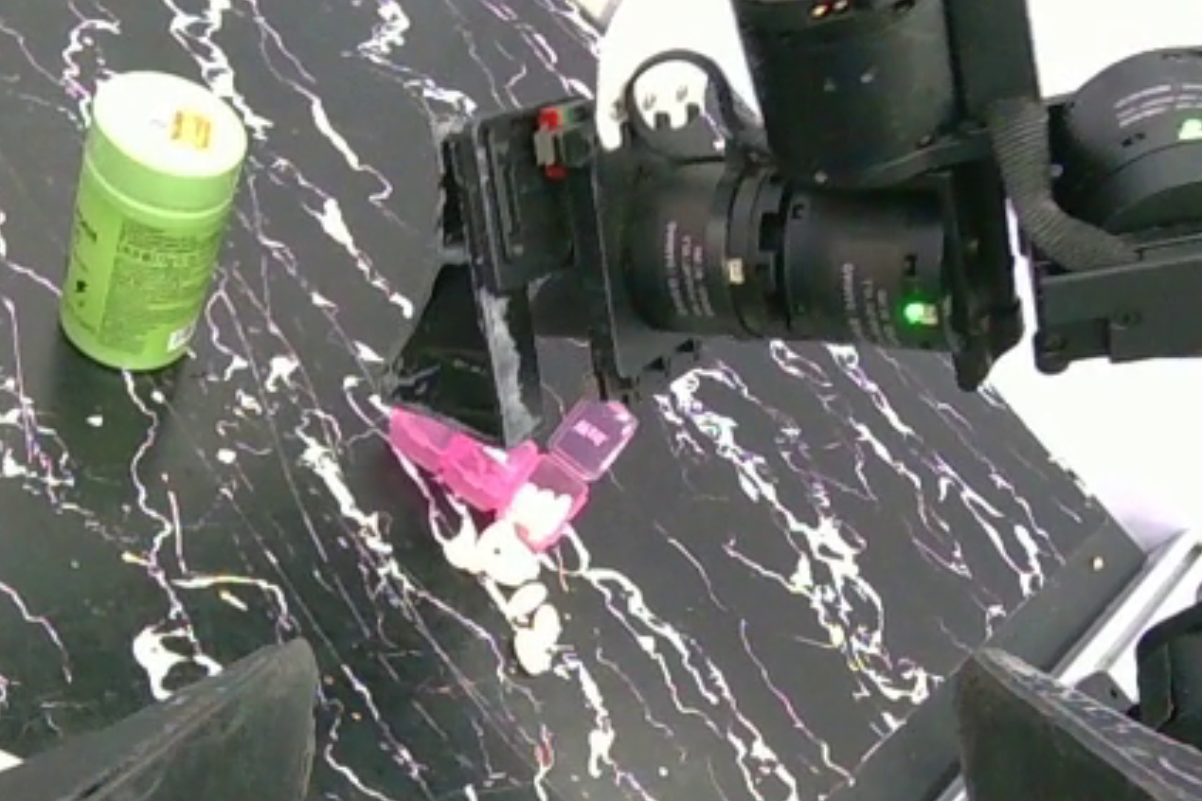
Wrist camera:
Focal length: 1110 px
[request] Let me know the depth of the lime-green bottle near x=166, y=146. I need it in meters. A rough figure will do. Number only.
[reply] 0.37
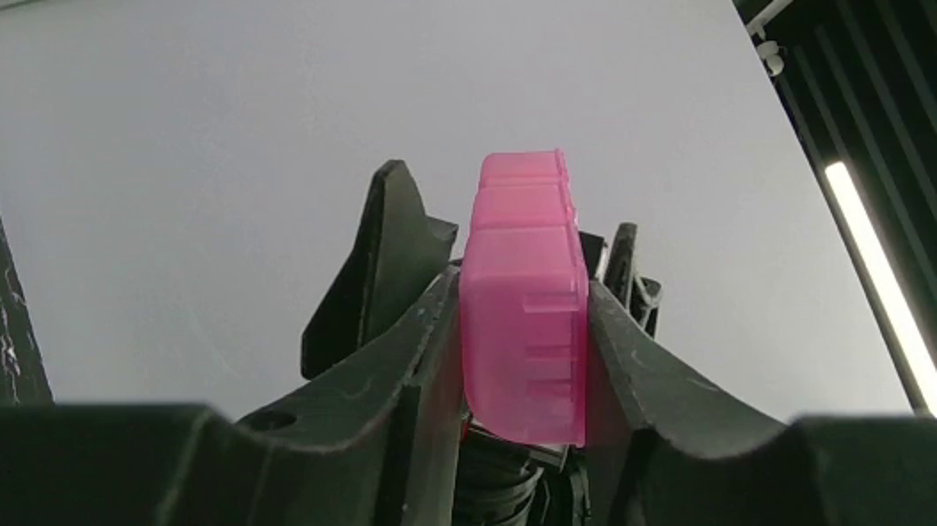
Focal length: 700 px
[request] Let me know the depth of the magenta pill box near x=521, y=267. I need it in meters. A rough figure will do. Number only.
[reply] 0.12
